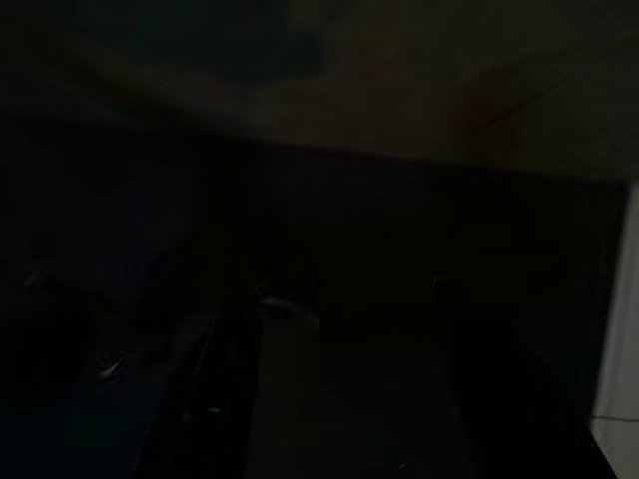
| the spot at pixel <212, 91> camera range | 32.8 centimeters. |
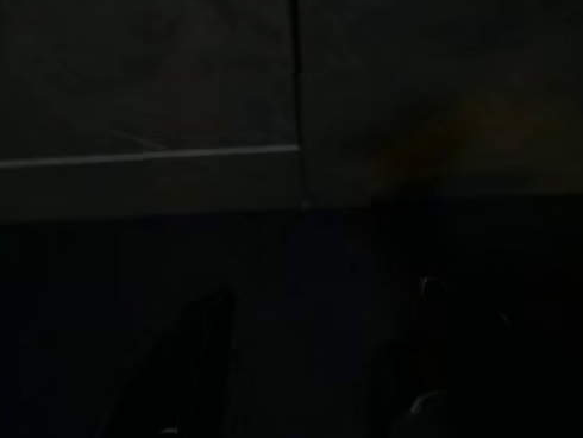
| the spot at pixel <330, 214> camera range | 59.7 centimeters. |
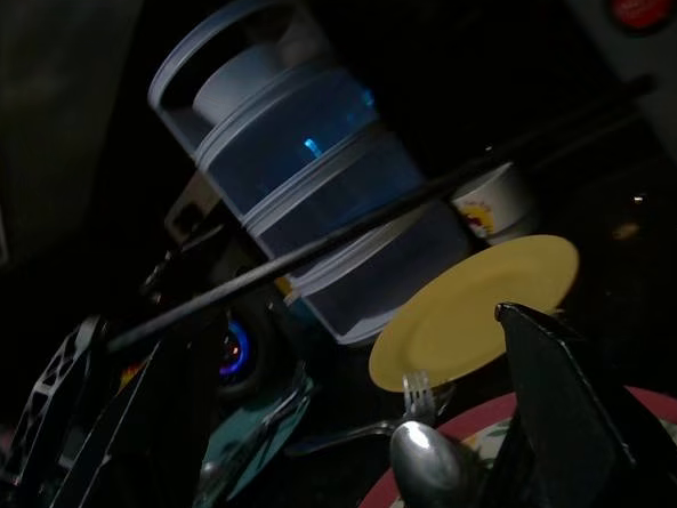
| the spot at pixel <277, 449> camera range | 47.4 centimeters. |
